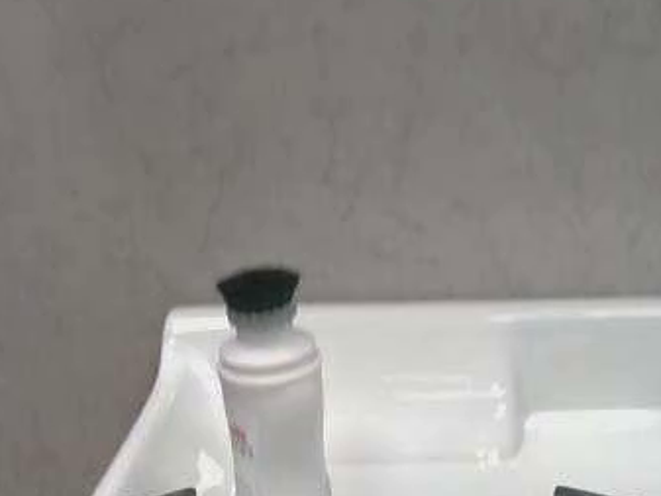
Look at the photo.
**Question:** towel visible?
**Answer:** nope

